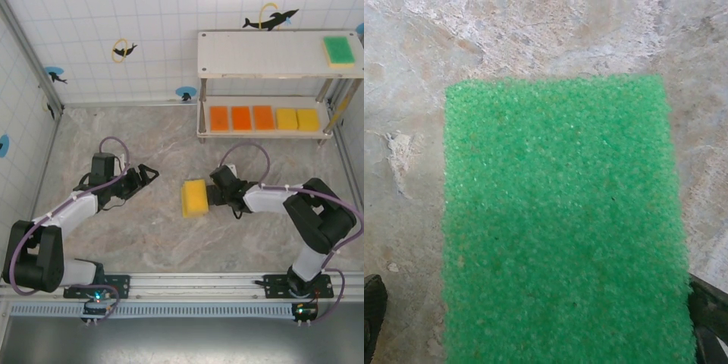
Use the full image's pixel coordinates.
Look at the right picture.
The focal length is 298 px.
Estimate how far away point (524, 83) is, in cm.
11.2
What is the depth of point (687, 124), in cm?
10.8
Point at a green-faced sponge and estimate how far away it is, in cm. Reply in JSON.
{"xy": [565, 220], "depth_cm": 9.0}
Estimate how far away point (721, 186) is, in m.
0.10
